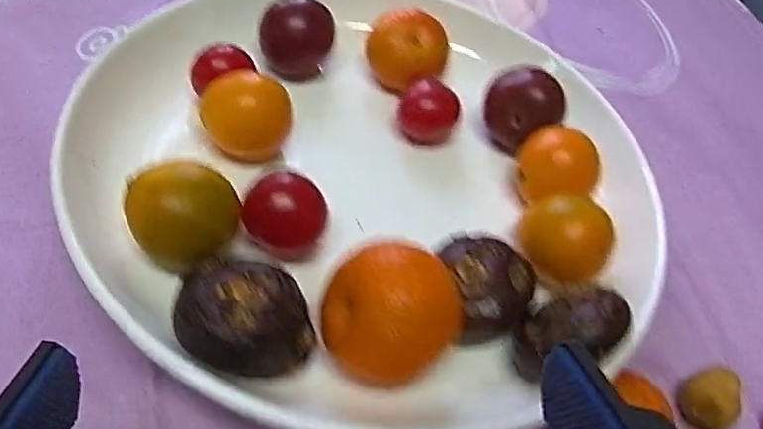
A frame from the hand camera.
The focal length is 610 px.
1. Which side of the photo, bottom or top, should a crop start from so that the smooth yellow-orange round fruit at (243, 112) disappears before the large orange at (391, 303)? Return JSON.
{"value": "top"}
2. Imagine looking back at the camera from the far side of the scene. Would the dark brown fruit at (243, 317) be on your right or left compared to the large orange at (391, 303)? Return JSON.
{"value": "right"}
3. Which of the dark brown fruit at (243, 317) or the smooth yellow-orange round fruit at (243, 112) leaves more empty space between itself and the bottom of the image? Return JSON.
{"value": "the smooth yellow-orange round fruit"}
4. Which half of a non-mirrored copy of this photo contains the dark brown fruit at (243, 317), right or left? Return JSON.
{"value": "left"}
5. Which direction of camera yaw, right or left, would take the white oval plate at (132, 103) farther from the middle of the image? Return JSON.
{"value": "right"}
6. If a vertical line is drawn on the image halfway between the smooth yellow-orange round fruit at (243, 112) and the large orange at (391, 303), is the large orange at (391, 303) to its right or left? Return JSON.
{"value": "right"}
